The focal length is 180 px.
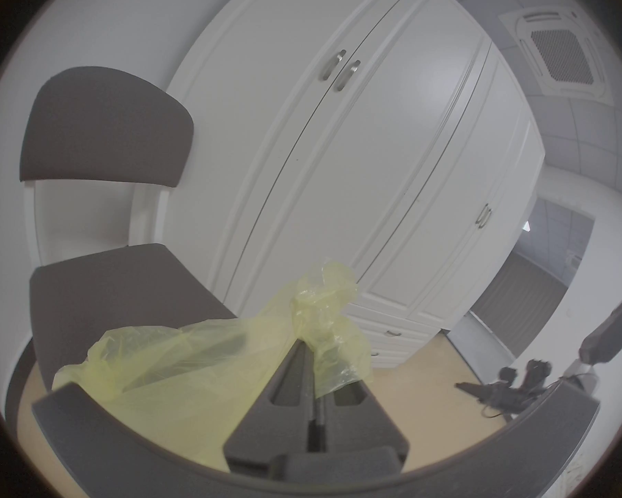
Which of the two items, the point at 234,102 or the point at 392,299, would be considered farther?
the point at 392,299

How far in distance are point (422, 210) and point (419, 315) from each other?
1.850 ft

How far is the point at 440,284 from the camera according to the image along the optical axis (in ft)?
2.331

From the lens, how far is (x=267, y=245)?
518 mm

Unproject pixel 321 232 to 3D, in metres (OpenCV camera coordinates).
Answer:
(0.030, -0.049, 0.520)

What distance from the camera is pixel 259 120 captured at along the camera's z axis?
0.367 m

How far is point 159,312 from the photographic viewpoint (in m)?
0.262

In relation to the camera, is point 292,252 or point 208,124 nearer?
point 208,124

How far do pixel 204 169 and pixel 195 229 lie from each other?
17.6 cm

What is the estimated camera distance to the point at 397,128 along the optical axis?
0.406 meters

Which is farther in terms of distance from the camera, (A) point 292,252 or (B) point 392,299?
(B) point 392,299

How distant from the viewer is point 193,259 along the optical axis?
506 mm

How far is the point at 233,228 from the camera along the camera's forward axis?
1.577 feet

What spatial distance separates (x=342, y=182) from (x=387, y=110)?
0.789 feet

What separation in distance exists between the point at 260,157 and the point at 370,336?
2.818 ft

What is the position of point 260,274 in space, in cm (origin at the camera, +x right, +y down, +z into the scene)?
(-16.2, 8.2, 56.0)

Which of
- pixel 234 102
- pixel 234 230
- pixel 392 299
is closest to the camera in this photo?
pixel 234 102

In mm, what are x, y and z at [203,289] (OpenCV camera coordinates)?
(-252, 96, 376)

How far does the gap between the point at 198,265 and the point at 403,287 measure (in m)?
0.766

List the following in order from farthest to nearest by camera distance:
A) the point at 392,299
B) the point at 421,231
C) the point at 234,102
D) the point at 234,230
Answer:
the point at 392,299 > the point at 421,231 > the point at 234,230 > the point at 234,102

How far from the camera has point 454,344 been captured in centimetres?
185.4

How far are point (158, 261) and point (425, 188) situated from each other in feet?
2.590

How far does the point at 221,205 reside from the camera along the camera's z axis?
17.61 inches
